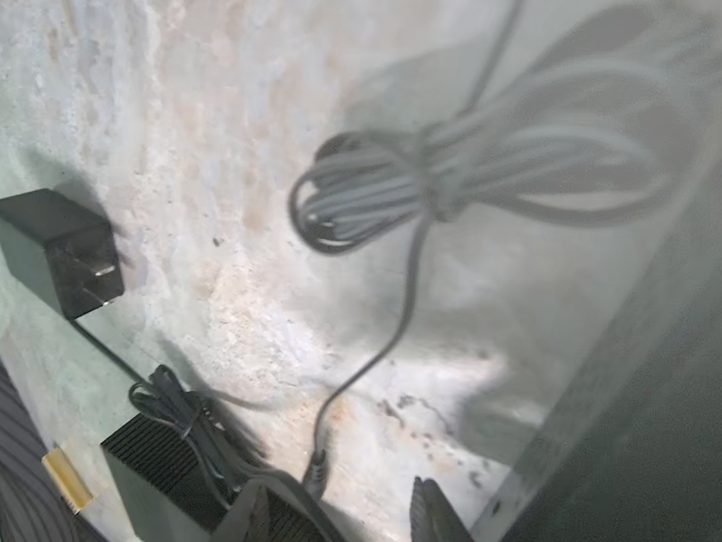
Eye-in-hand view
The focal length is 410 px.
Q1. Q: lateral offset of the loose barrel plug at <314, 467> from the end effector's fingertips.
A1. Left: 0.7 centimeters

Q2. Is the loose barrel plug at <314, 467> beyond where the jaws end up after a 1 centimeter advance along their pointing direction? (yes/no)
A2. Yes

